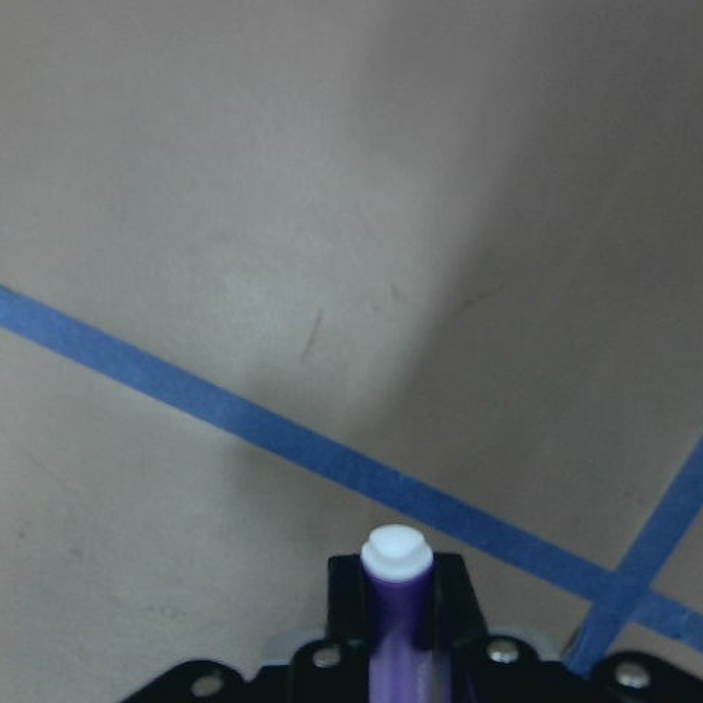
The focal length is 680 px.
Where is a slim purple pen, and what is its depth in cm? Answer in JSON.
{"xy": [394, 552], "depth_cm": 14.4}
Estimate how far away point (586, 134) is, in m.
0.148
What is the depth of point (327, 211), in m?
0.155
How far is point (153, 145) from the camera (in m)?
0.153
